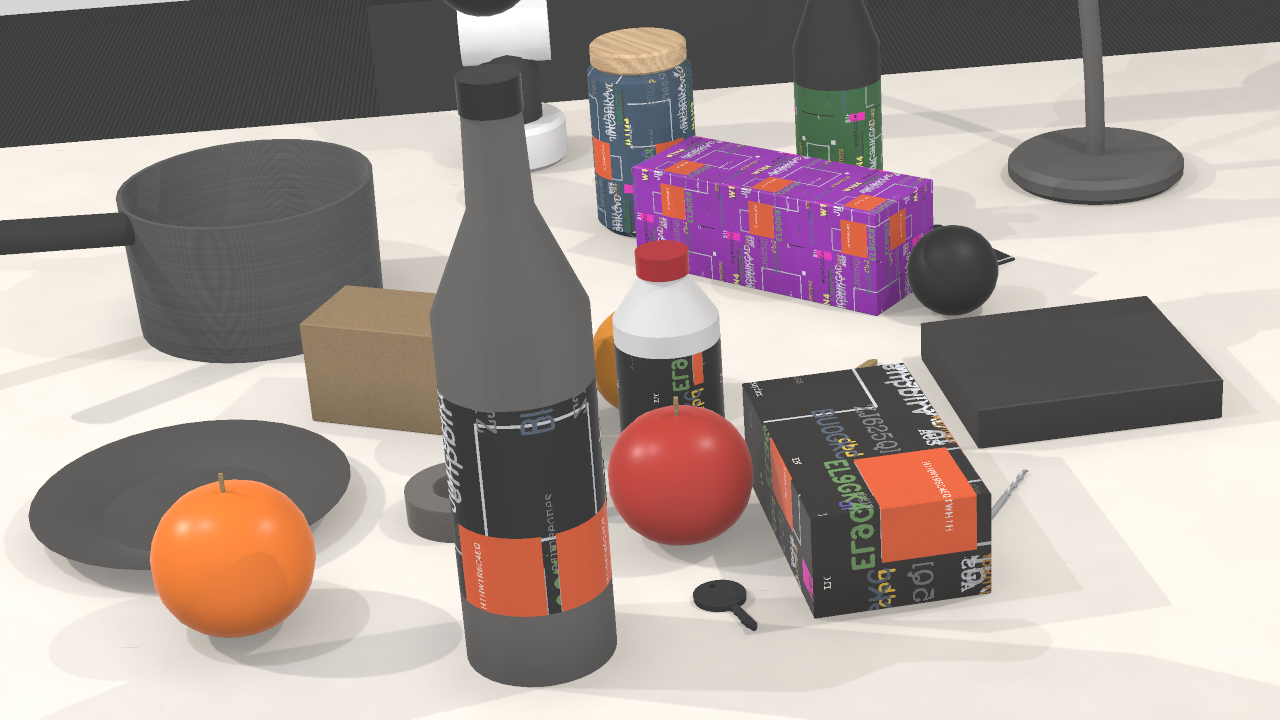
Camera-to-key @ column 724, row 599 range, in meters? Format: JSON

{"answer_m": 1.21}

Judging from the image, how far is the point at column 981, row 361 from the key @ column 724, row 599, in meters? Format: JSON

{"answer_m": 0.28}

Tell me how far into the scene the box @ column 867, row 490 sits, measured from the camera. Give it in meters. Format: JSON

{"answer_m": 1.19}

Say the depth of the point at column 423, row 101. Give it in meters. Format: JSON

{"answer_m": 3.24}

The box @ column 867, row 490 and the point at column 689, row 384: distance, in meters? Format: JSON

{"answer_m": 0.16}

From the camera, how far is the ball @ column 952, row 270, in meters? Format: JSON

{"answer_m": 1.49}

For the point at column 187, row 162 and the point at column 1194, row 552, whose distance to the camera is larger? Format: JSON

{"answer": "point at column 187, row 162"}

What is the distance between the camera and the bottle @ column 666, row 337, in meters? Format: JSON

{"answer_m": 1.30}

